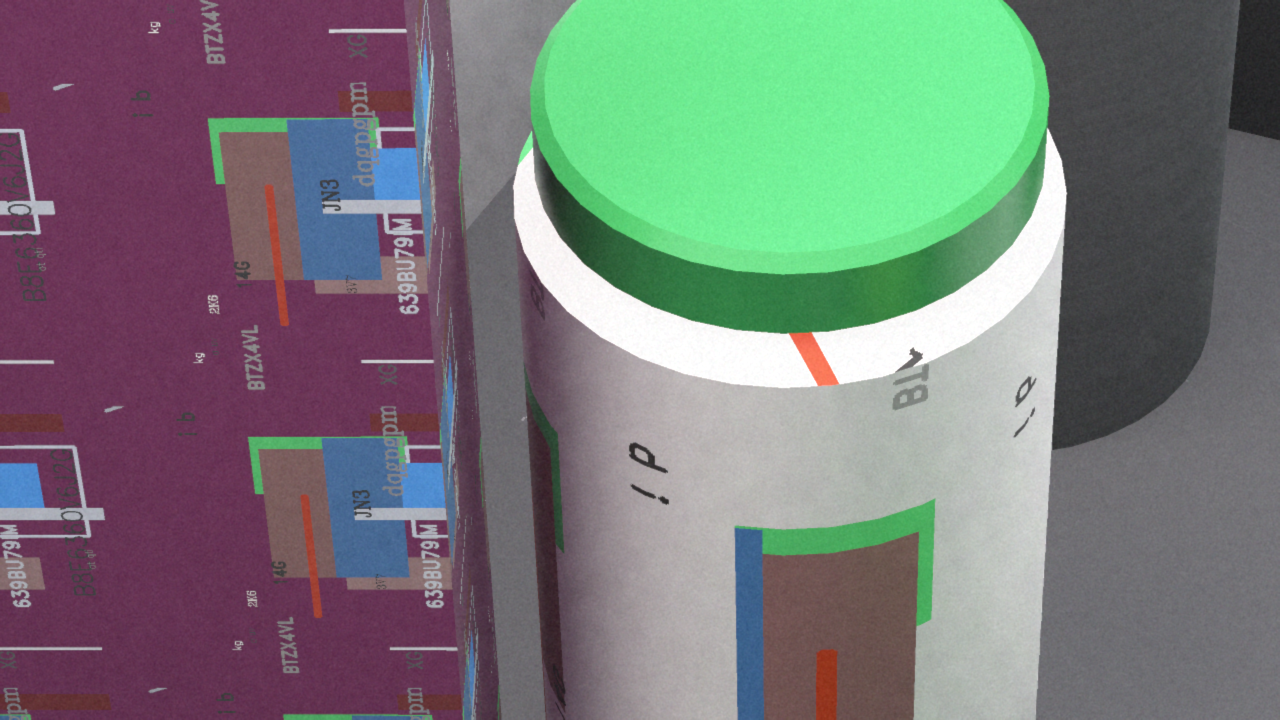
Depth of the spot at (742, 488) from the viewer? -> Looks like 0.610 m.
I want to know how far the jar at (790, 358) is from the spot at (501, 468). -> It comes to 0.176 m.
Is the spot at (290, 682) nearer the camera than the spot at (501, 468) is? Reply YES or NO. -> YES.
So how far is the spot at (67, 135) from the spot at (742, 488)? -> Roughly 0.110 m in a straight line.
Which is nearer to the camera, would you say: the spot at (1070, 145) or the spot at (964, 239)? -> Pretty sure it's the spot at (964, 239).
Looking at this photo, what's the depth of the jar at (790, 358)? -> About 0.595 m from the camera.
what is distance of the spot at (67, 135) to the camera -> Approximately 0.556 m.
